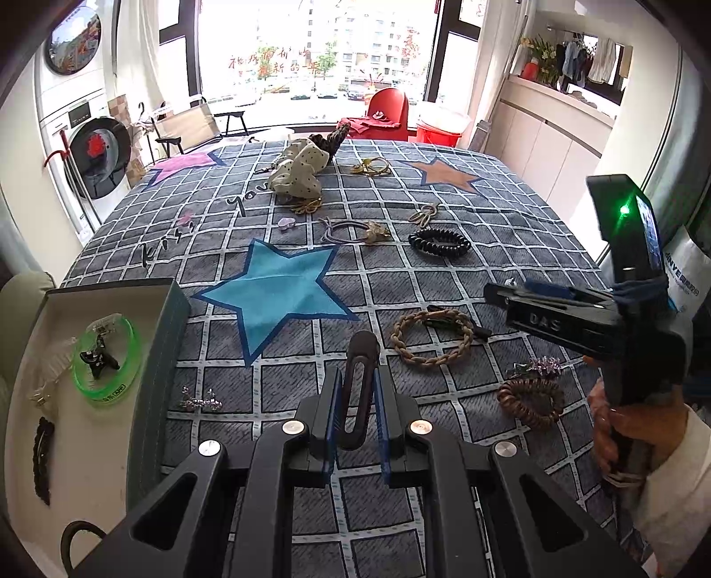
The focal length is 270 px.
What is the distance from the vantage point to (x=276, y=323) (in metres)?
0.195

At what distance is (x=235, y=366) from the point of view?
170 millimetres

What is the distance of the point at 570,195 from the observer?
1.075m

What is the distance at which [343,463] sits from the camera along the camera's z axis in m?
0.138

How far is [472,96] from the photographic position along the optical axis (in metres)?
1.437

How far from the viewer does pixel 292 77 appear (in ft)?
4.604

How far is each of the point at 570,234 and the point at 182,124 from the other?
177.1 centimetres

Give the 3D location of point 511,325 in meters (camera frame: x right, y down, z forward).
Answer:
(0.096, 0.013, 0.152)

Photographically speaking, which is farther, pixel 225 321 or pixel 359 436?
pixel 225 321

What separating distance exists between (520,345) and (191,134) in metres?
1.742

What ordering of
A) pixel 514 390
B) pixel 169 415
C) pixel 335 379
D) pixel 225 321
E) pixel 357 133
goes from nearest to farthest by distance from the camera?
1. pixel 335 379
2. pixel 169 415
3. pixel 514 390
4. pixel 225 321
5. pixel 357 133

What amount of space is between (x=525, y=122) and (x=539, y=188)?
18.65 inches

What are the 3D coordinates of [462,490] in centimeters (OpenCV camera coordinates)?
(2.5, 4.5, 5.2)

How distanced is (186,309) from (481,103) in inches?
87.09

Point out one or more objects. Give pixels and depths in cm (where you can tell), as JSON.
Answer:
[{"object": "dark hair clip", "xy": [358, 377]}, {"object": "open box", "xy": [168, 338], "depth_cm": 15.5}, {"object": "bed", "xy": [445, 213], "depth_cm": 31.0}]

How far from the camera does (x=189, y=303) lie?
199 mm

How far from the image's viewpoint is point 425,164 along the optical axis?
415 millimetres

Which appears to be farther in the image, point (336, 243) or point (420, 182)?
point (420, 182)
